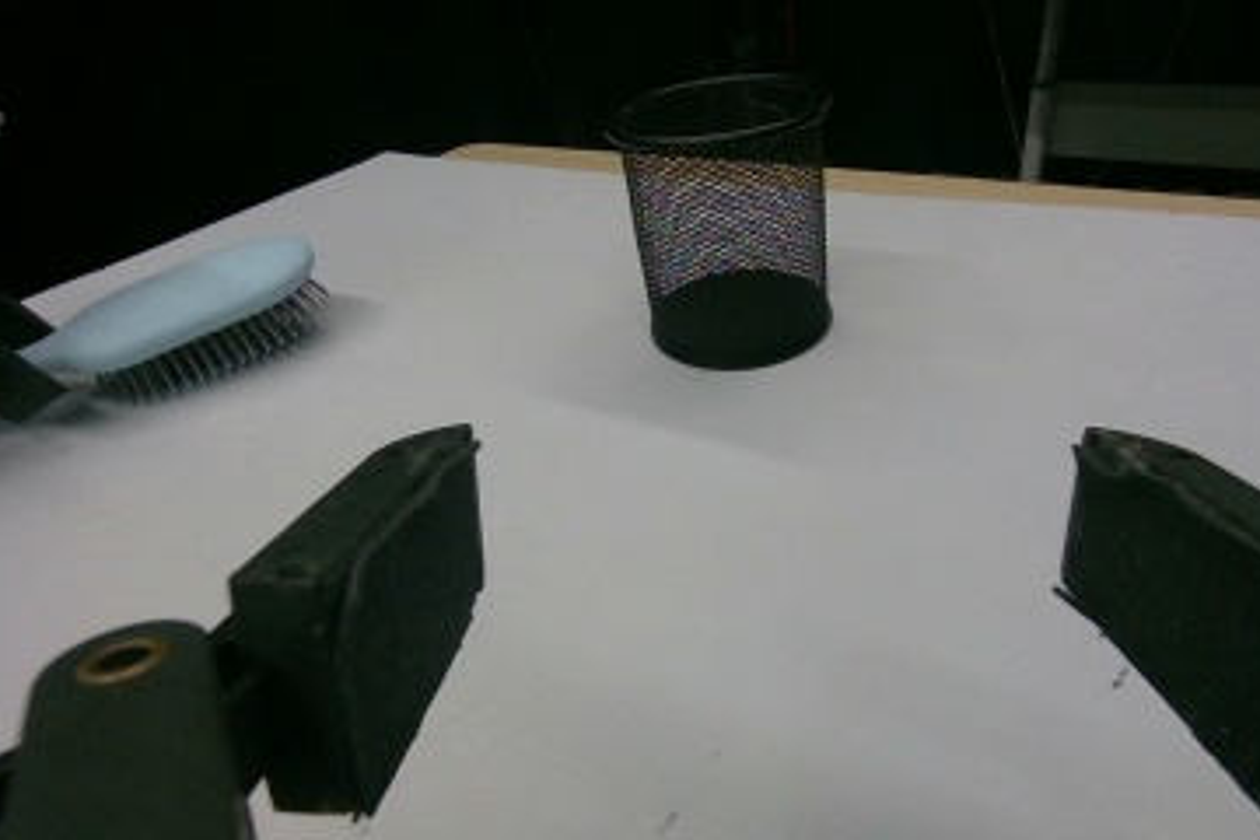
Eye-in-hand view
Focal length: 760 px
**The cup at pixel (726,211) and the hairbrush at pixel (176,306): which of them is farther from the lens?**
hairbrush

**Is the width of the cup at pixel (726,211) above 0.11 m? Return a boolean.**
False

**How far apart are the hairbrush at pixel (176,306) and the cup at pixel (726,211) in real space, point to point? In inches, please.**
10.3

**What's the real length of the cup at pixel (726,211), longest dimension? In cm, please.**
12.8

